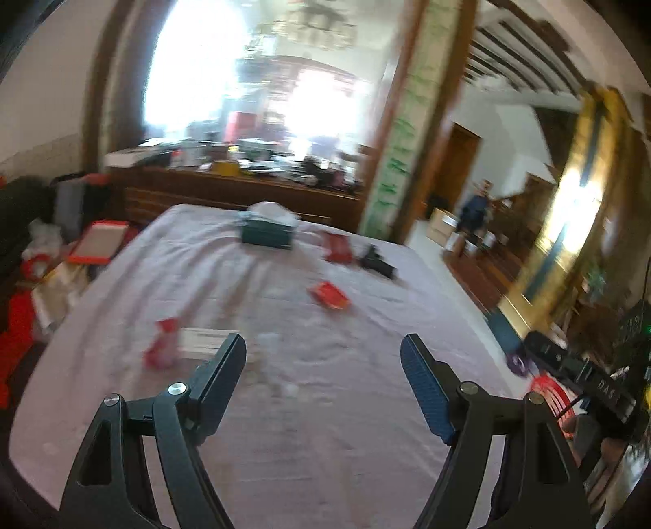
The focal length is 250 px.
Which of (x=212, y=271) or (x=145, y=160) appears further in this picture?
(x=145, y=160)

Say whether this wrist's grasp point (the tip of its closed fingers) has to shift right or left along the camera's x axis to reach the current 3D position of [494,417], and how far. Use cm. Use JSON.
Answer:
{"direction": "right", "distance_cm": 5.6}

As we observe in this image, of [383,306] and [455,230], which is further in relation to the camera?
[455,230]

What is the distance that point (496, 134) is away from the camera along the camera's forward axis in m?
3.831

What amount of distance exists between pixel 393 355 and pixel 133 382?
0.445m

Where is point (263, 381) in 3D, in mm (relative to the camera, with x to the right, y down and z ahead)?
(-89, 163, 335)

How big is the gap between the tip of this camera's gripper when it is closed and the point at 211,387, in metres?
0.069

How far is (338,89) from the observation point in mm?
1824

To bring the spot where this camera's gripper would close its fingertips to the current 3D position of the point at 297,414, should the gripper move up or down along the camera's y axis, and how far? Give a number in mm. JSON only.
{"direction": "down", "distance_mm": 163}

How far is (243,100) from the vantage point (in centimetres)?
169.8

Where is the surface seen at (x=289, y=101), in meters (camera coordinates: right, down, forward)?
(-0.316, -1.529, 1.859)

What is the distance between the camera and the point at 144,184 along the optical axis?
0.855m

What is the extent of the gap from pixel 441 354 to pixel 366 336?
0.174 m

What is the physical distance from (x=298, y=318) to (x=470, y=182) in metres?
5.440

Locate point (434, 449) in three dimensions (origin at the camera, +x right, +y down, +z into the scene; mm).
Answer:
(168, 271, 282)

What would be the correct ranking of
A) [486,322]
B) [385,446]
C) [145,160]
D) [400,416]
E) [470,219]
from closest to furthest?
[385,446] → [400,416] → [145,160] → [486,322] → [470,219]

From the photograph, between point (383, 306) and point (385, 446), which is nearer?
point (385, 446)

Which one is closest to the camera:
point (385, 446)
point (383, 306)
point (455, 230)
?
point (385, 446)

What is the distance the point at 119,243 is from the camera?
77.2 cm

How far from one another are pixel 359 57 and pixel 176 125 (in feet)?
5.845

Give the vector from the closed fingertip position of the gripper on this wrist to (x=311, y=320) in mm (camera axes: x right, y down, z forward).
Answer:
(-24, 60, 346)

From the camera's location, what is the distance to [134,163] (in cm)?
76.9

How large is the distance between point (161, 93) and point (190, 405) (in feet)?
5.097

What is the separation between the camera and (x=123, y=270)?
1.361 ft

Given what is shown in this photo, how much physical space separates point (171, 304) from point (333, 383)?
32.1 centimetres

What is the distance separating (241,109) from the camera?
1743mm

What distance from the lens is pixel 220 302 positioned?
0.443 m
